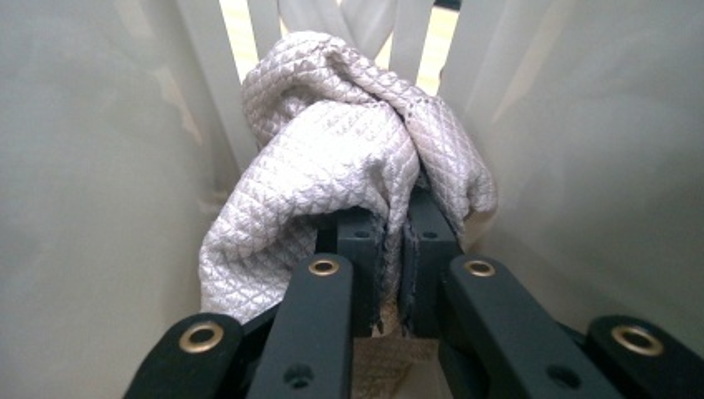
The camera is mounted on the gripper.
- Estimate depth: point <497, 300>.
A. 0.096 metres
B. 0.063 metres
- B.
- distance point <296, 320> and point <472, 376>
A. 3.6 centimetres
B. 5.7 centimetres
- A.
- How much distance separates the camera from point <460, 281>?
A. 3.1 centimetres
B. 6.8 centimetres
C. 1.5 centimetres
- B.
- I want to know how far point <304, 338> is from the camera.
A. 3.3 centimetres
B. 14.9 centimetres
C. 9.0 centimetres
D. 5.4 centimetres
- D.
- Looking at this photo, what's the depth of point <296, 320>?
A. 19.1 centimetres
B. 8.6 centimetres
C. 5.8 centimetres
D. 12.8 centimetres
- C.
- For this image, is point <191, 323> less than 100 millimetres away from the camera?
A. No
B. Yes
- B.
